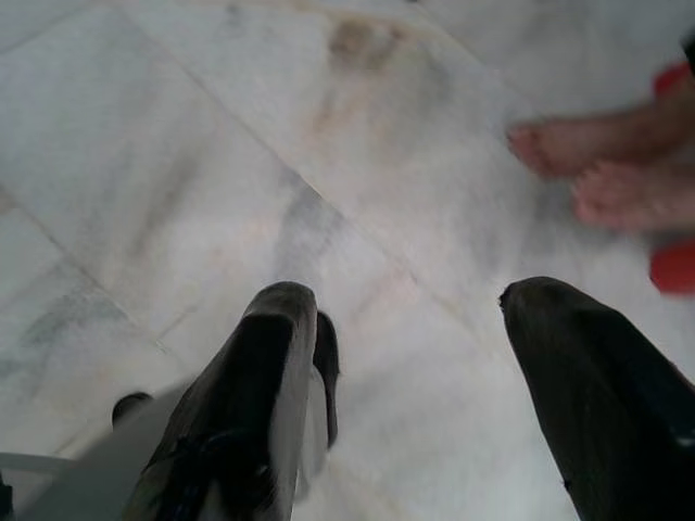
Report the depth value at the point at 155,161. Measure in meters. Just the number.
0.669

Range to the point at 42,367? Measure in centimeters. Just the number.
63.4

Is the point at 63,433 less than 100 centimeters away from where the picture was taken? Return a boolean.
True

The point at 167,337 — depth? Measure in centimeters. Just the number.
64.3

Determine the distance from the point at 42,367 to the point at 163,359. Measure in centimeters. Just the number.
17.6

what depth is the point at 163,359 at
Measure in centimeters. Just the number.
64.0

